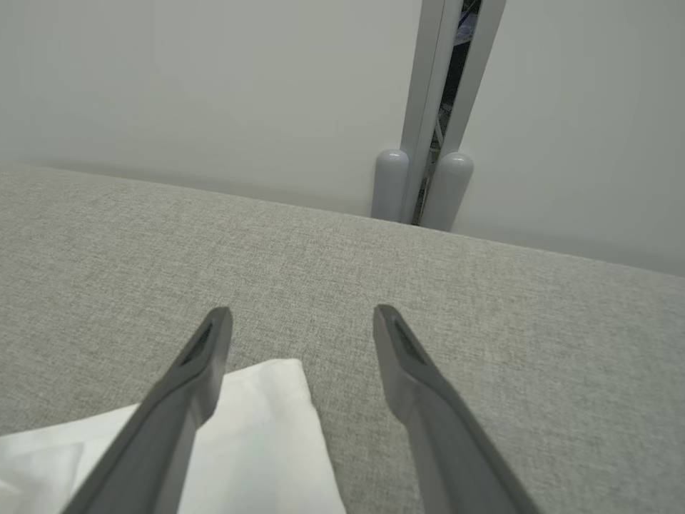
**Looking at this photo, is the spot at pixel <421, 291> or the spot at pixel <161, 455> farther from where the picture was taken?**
The spot at pixel <421, 291>

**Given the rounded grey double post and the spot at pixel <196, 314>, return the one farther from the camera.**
The rounded grey double post

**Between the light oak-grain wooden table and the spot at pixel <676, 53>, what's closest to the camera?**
Light oak-grain wooden table not found

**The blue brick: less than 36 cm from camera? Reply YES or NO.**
No blue brick in view

